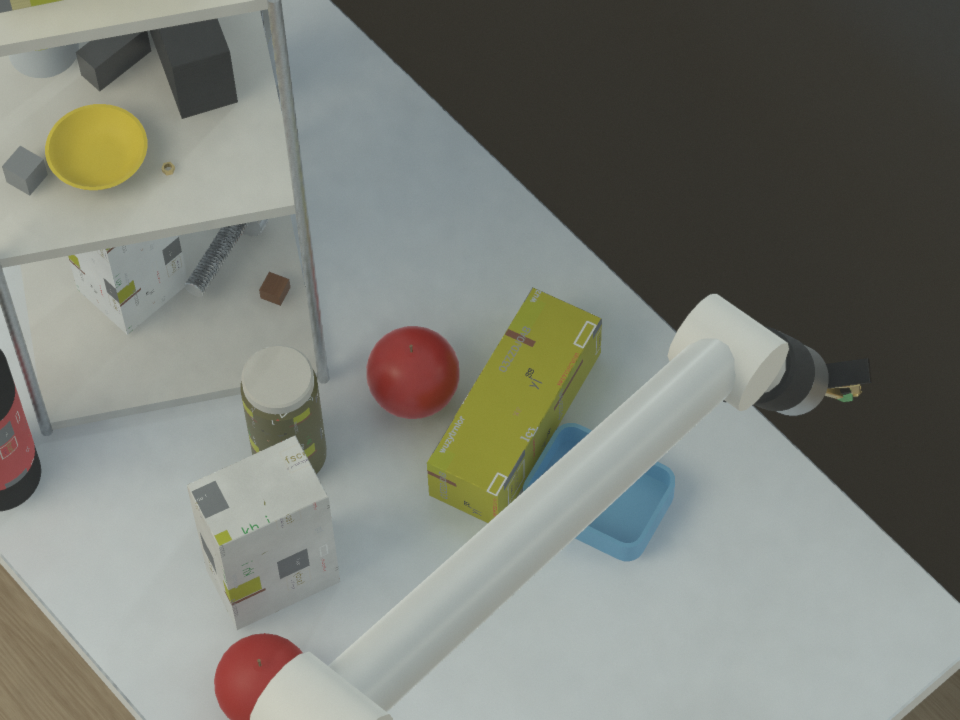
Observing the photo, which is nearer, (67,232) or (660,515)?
(67,232)

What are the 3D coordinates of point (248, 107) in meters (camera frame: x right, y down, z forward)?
(-0.193, -0.210, 2.421)

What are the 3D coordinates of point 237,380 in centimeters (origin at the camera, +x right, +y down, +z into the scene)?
(-21.9, 1.8, 262.2)

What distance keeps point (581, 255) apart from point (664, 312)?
0.575m

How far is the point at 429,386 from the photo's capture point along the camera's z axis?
8.393ft

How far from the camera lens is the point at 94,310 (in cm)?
265.9

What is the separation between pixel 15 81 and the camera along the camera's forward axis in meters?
2.437

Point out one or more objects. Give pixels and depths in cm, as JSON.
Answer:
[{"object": "bowl", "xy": [96, 147], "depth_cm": 239.9}]

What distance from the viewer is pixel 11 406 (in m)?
2.457

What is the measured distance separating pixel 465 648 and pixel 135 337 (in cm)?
42.7

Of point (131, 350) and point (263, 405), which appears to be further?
point (131, 350)

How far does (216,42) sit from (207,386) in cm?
38.3

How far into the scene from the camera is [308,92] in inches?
109.75

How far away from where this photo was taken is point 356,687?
5.855 feet

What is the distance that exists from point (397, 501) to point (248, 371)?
7.84 inches

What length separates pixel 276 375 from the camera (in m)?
2.469

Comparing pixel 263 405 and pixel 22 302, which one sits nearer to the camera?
pixel 263 405

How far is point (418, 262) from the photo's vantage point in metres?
2.694
